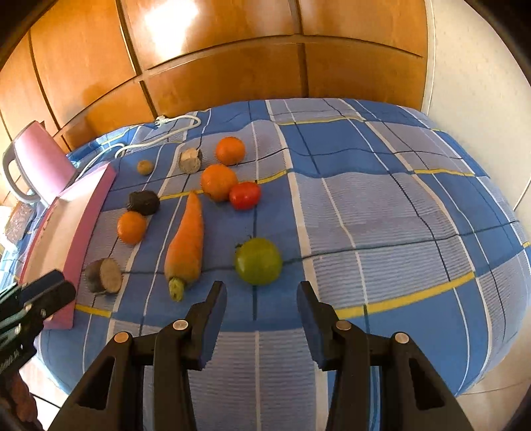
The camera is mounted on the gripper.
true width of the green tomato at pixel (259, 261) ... 32 millimeters.
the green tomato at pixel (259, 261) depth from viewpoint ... 133 millimeters.
